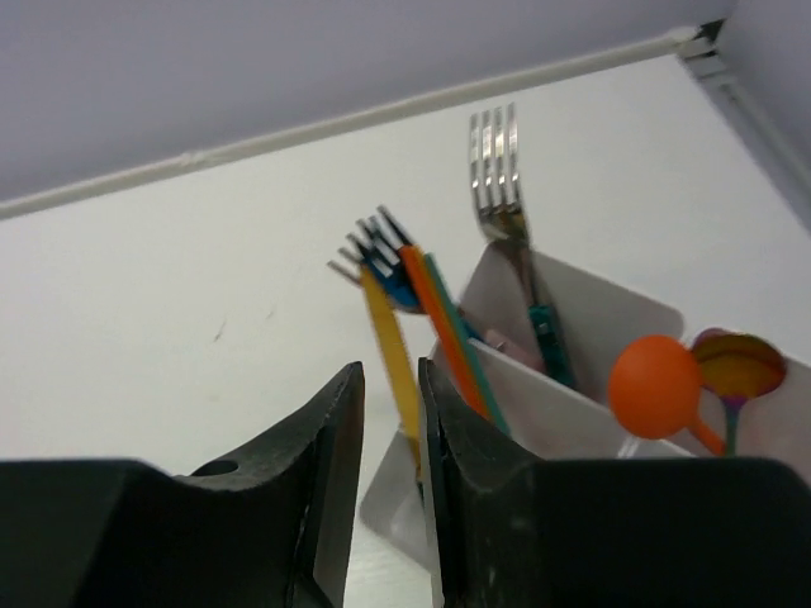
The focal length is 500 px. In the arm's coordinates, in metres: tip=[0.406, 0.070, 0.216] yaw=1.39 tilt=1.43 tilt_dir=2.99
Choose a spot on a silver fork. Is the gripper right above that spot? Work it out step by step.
Silver fork: at (494, 148)
Spot straight below the gripper: (454, 496)
Offset right in the image ≈ 0.041 m
Offset up in the image ≈ 0.112 m
Image right, in the arm's axes = (cos(yaw), sin(yaw)) = (cos(1.39), sin(1.39)) = (0.180, 0.984)
Image up, in the arm's axes = (-sin(yaw), cos(yaw)) = (-0.984, 0.180)
Move = offset right * image right + offset up * image up = 0.041 * (0.180, 0.984) + 0.112 * (-0.984, 0.180) = (-0.103, 0.061) m
Goal = tip + move = (0.406, 0.070) + (-0.103, 0.061) = (0.303, 0.131) m
Distance to move = sqrt((-0.103)^2 + 0.061^2) = 0.120 m
Lined up (within 0.02 m)? 0.120 >= 0.02, so no
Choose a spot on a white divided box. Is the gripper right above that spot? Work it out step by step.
White divided box: at (559, 423)
Spot straight below the gripper: (454, 496)
Offset right in the image ≈ 0.058 m
Offset up in the image ≈ 0.012 m
Image right, in the arm's axes = (cos(yaw), sin(yaw)) = (cos(1.39), sin(1.39)) = (0.180, 0.984)
Image up, in the arm's axes = (-sin(yaw), cos(yaw)) = (-0.984, 0.180)
Move = offset right * image right + offset up * image up = 0.058 * (0.180, 0.984) + 0.012 * (-0.984, 0.180) = (-0.001, 0.059) m
Goal = tip + move = (0.406, 0.070) + (-0.001, 0.059) = (0.405, 0.129) m
Distance to move = sqrt((-0.001)^2 + 0.059^2) = 0.059 m
Lined up (within 0.02 m)? 0.059 >= 0.02, so no
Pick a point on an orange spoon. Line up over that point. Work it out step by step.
Orange spoon: at (654, 383)
Spot straight below the gripper: (454, 496)
Offset right in the image ≈ 0.090 m
Offset up in the image ≈ 0.012 m
Image right, in the arm's axes = (cos(yaw), sin(yaw)) = (cos(1.39), sin(1.39)) = (0.180, 0.984)
Image up, in the arm's axes = (-sin(yaw), cos(yaw)) = (-0.984, 0.180)
Move = offset right * image right + offset up * image up = 0.090 * (0.180, 0.984) + 0.012 * (-0.984, 0.180) = (0.004, 0.091) m
Goal = tip + move = (0.406, 0.070) + (0.004, 0.091) = (0.410, 0.161) m
Distance to move = sqrt(0.004^2 + 0.091^2) = 0.091 m
Lined up before moving (within 0.02 m)? 0.091 >= 0.02, so no
